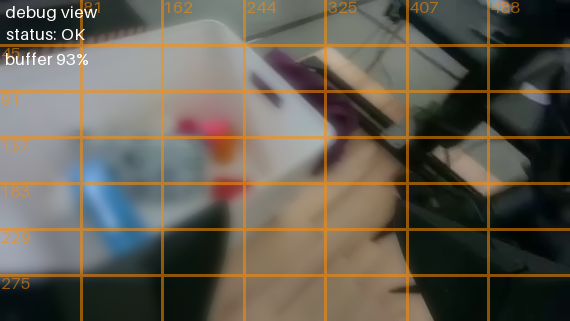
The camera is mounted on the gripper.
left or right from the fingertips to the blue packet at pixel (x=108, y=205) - Left.
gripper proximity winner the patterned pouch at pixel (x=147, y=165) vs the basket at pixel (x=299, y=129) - The basket.
